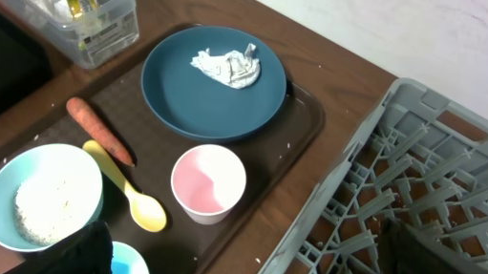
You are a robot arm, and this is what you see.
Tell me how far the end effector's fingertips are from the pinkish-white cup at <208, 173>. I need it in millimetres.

276 mm

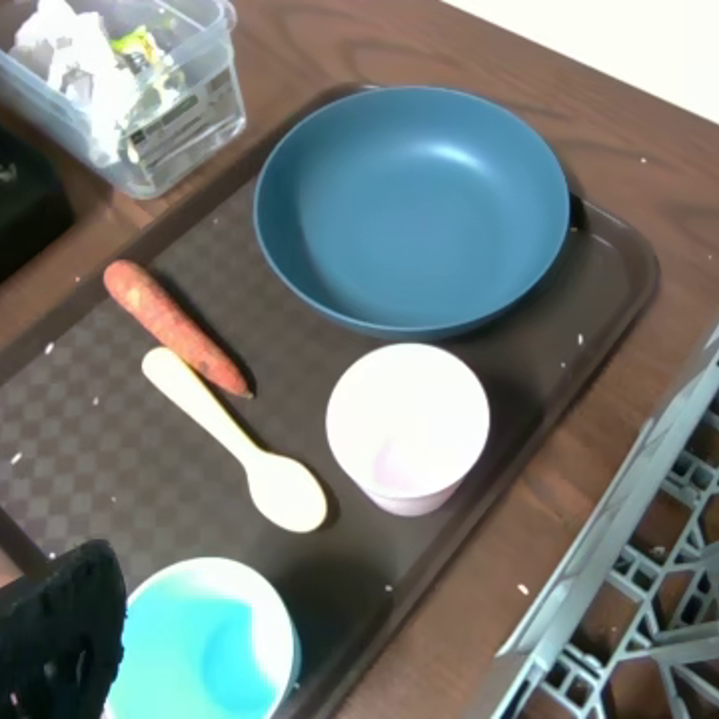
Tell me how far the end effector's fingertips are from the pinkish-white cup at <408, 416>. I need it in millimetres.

211 mm

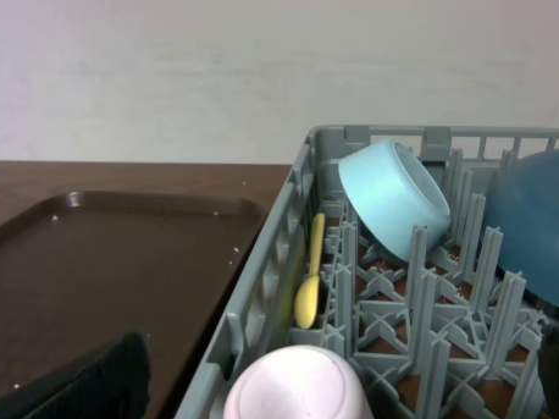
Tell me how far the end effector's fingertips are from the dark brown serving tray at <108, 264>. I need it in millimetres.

389 mm

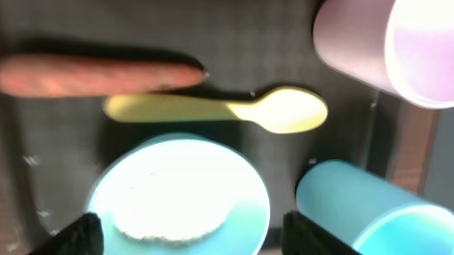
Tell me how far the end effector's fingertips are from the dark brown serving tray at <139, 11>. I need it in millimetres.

146 mm

